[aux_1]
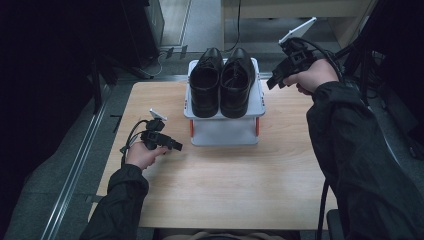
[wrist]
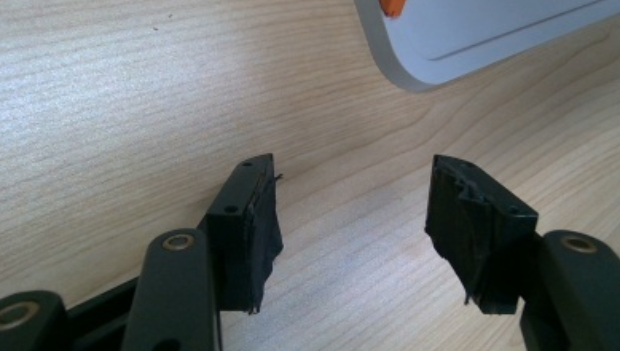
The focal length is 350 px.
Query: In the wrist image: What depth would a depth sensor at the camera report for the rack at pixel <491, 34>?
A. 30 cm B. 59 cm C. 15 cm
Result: C
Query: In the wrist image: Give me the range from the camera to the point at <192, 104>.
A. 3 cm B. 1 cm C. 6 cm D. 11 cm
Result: D
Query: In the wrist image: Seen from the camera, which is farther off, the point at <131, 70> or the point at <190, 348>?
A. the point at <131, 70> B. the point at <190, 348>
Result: A
